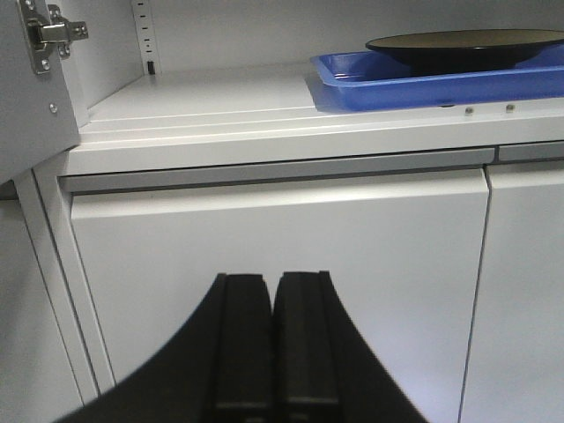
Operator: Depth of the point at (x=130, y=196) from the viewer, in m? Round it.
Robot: 0.45 m.
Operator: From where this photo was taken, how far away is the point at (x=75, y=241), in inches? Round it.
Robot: 18 in.
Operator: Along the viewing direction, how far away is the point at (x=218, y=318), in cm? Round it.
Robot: 9 cm.
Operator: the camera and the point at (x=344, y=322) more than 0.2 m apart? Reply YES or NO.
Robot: NO.
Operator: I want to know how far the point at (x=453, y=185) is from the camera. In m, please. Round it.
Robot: 0.46 m.
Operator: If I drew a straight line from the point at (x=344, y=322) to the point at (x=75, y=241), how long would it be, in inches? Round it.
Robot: 17 in.
